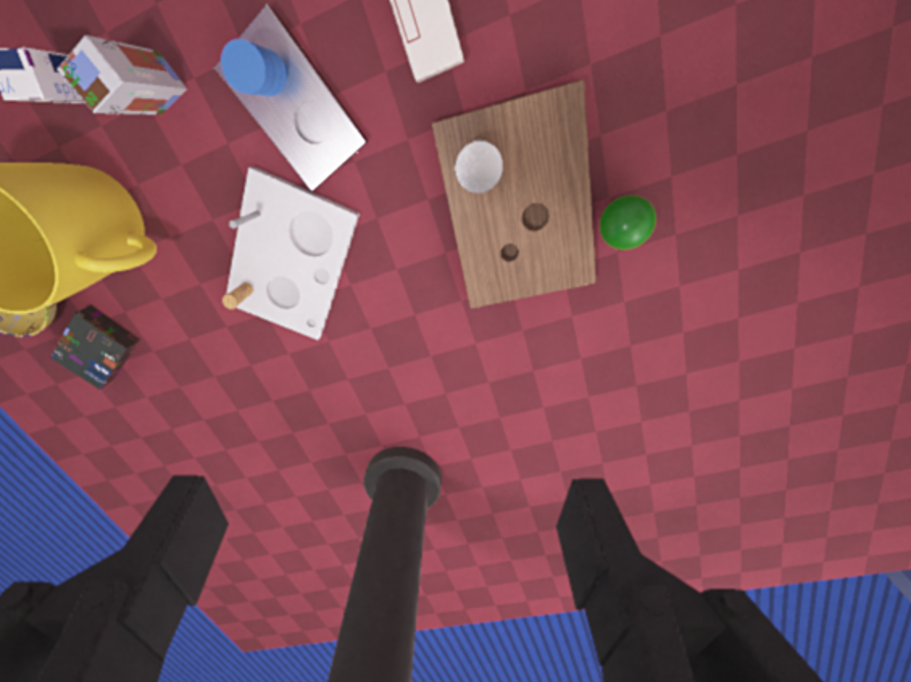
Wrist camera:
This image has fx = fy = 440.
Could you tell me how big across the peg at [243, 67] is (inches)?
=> 1.1
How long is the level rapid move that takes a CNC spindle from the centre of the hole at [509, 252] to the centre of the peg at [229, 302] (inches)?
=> 9.3
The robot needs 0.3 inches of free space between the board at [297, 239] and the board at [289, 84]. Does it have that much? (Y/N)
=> N.
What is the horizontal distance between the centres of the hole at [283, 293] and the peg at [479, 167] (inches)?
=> 8.0
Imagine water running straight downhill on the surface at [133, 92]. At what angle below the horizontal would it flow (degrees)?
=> 90
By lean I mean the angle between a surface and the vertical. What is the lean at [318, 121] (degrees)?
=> 90
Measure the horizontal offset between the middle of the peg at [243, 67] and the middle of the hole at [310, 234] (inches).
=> 4.5
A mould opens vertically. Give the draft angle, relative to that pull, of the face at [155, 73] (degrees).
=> 0
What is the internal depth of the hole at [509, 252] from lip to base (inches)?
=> 0.5
